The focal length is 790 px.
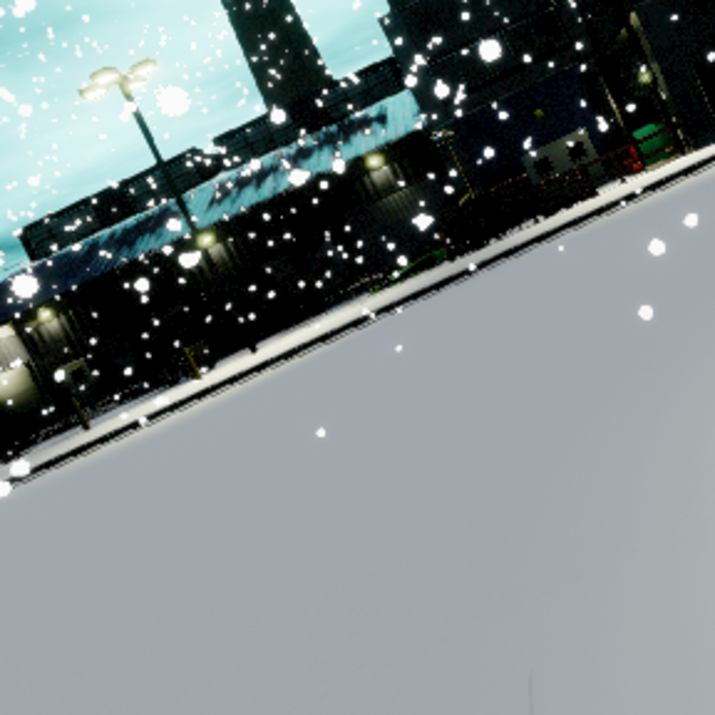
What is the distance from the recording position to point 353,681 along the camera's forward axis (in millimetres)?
4010

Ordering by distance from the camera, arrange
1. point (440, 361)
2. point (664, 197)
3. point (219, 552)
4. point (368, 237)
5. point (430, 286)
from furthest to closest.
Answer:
point (368, 237) > point (430, 286) > point (664, 197) > point (440, 361) > point (219, 552)

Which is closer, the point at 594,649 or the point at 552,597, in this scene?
the point at 594,649

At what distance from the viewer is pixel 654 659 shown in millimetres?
2881

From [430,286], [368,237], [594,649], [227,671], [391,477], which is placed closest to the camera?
[594,649]

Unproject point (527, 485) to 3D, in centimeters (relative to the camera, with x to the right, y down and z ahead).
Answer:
(111, 79, 508)

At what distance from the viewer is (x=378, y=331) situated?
61.8 ft

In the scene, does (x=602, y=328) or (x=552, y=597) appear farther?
(x=602, y=328)

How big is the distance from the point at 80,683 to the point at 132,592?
1575 millimetres

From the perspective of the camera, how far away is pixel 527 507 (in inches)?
187

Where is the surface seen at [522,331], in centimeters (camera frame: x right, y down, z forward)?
(218, -36, 1018)

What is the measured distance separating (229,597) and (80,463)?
56.1ft

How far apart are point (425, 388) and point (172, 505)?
3349 mm

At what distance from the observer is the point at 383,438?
838 centimetres

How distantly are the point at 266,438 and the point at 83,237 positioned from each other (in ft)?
127

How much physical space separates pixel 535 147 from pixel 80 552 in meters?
26.1

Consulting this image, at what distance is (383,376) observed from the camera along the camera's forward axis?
12166 mm

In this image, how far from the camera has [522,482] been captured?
5162 mm

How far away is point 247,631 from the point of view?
5.33 m

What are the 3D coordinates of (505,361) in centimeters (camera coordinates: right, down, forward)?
(171, 2, 896)

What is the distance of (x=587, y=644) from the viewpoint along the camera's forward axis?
126 inches

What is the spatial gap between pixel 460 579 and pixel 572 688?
1.40 metres

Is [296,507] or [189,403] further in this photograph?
[189,403]
